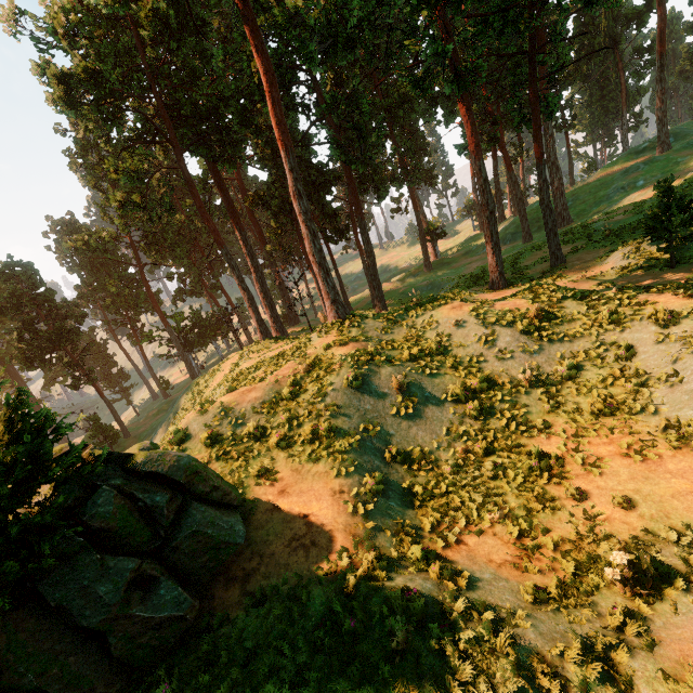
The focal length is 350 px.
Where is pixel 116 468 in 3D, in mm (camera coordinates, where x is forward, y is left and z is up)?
(6910, 4589, -2429)

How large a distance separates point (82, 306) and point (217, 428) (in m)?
66.1

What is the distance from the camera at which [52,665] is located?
5.25 m

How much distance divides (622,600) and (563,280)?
17039mm

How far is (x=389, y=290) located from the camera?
43406 millimetres

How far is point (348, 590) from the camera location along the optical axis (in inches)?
257

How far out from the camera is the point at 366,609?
6059mm

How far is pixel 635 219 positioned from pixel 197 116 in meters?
29.5

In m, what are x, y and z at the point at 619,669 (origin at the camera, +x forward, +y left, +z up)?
(4.45, -3.51, -4.15)

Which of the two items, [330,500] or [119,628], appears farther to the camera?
[330,500]

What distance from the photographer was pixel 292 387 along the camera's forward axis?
1285cm

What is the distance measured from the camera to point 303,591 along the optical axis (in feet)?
22.1

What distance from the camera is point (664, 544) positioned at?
6199 mm

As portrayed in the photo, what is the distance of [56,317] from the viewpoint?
42.0m

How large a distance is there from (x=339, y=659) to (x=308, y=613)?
1.10m

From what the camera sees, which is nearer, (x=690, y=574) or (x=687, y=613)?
(x=687, y=613)

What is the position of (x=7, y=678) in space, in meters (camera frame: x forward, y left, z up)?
(5.01, 4.91, -4.80)

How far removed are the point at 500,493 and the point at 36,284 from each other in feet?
166

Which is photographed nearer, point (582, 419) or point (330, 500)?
point (330, 500)

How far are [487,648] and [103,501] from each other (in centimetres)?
650

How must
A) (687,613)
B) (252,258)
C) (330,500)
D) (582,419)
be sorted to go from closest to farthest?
(687,613) < (330,500) < (582,419) < (252,258)

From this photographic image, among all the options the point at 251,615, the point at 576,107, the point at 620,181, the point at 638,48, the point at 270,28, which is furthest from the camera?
the point at 576,107

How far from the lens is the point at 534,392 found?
1120 centimetres
